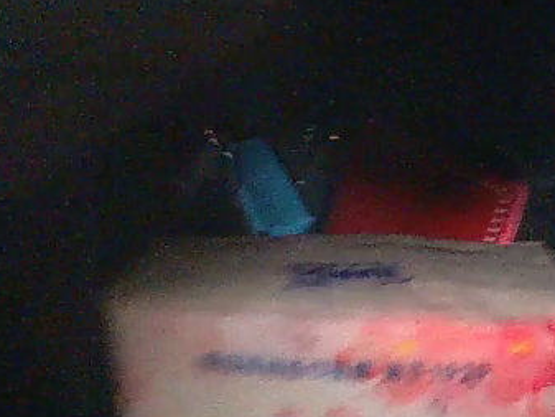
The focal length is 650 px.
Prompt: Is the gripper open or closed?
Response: Can't tell; no gripper is clearly visible.

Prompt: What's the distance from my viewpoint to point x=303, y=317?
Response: 6.2 cm

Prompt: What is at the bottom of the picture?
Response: A pale, box-like object with dark markings.

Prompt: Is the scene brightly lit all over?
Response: No, most of it is dark.

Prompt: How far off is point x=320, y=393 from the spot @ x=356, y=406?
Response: 0.4 cm

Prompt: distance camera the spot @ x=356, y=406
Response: 6.3 cm

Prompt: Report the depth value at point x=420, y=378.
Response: 6.2 cm

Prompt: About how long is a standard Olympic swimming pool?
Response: An Olympic swimming pool is 50 metres long.

